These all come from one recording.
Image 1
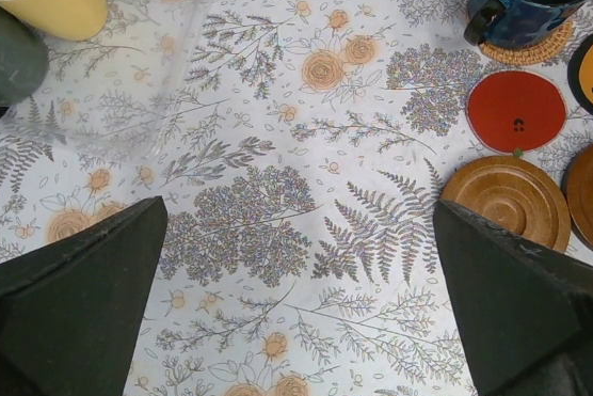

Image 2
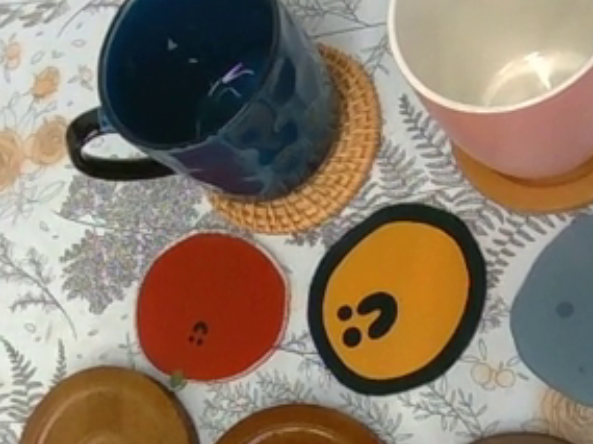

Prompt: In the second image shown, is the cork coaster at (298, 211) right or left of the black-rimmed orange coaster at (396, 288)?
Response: Left

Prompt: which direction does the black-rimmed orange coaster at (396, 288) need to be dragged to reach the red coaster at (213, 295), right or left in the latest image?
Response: Left

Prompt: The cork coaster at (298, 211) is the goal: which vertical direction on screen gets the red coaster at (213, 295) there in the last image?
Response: Up

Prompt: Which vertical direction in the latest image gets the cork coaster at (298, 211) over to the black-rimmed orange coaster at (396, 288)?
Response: Down

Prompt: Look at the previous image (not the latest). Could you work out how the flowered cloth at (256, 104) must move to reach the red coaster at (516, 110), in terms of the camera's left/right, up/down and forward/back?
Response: 9.3 inches to the right; 0.3 inches down; 0.8 inches back

